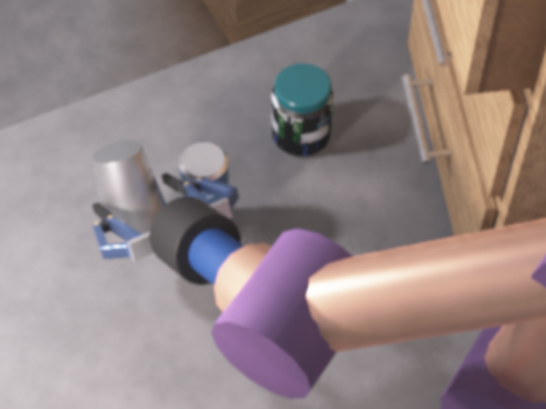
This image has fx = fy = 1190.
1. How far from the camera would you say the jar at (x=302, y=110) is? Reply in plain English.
The picture puts the jar at (x=302, y=110) at a depth of 1.36 metres.
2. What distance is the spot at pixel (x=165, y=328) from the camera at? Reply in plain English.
Along the camera's viewing axis, the spot at pixel (x=165, y=328) is 1.30 metres out.
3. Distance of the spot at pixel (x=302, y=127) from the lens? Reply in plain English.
The distance between the lens and the spot at pixel (x=302, y=127) is 1.38 metres.
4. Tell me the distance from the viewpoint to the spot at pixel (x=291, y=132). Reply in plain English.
The camera's distance to the spot at pixel (x=291, y=132) comes out to 1.39 metres.
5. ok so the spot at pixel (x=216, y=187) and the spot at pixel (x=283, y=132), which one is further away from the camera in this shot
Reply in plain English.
When the spot at pixel (x=216, y=187) and the spot at pixel (x=283, y=132) are compared by camera distance, the farther is the spot at pixel (x=283, y=132).
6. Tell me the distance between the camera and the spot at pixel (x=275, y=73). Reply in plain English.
The distance from the camera to the spot at pixel (x=275, y=73) is 1.51 metres.
